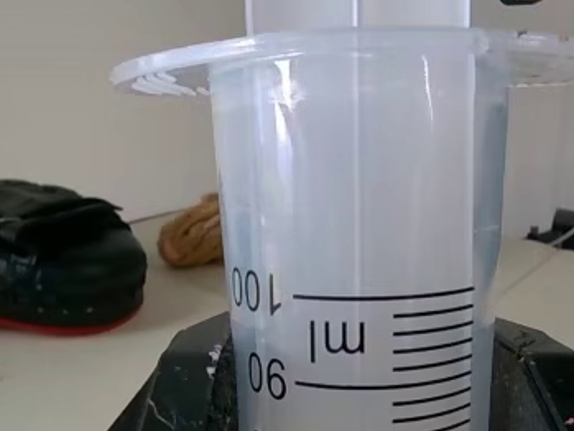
What distance separates the syringe at pixel column 357, row 379 from the camera in meters? A rough figure will do. Leave out the unit. 0.07
What's the camera depth reading for the surface at column 482, row 257 in meters? A rough figure will do. Leave out the unit. 0.08
If I'm looking through this camera, how far away is the surface at column 231, row 247 in meters? A rough figure will do. Leave out the unit. 0.08
